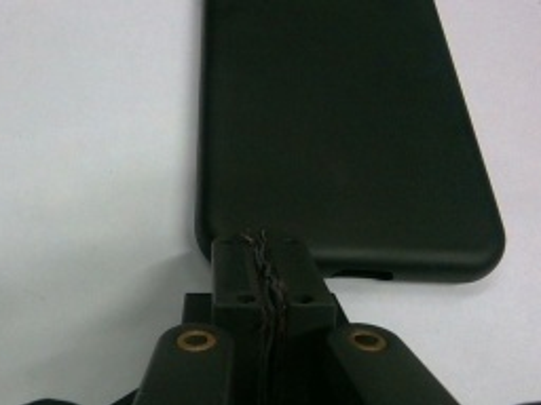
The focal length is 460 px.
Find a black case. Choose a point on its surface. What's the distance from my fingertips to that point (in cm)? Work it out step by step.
Where the fingertips would meet: at (250, 284), depth ≈ 11.4 cm
Black case: at (341, 157), depth ≈ 12.0 cm
Forward = object depth − fingertip depth = 12.0 − 11.4 = 0.6 cm
Right of the fingertips ≈ 2.4 cm
Down from the fingertips ≈ -3.3 cm
Distance = √(forward² + right² + down²) = √(0.6² + 2.4² + (-3.3)²) = 4.1 cm
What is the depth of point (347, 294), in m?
0.113
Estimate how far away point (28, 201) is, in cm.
11.8
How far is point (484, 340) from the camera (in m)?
0.111
